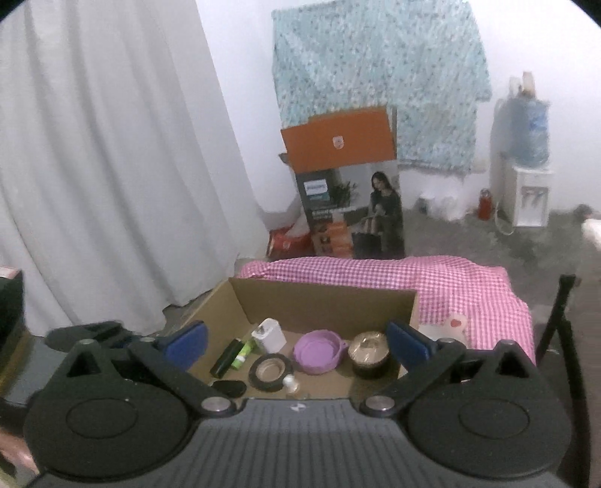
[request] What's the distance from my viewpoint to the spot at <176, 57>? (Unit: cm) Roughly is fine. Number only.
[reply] 108
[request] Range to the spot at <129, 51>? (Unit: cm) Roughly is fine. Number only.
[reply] 89
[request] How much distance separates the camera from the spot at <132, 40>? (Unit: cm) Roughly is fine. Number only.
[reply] 86
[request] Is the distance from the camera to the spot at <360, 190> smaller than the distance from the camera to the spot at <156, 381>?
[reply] no
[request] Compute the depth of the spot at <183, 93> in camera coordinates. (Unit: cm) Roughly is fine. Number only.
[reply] 121
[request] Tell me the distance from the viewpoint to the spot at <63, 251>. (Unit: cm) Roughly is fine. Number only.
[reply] 84
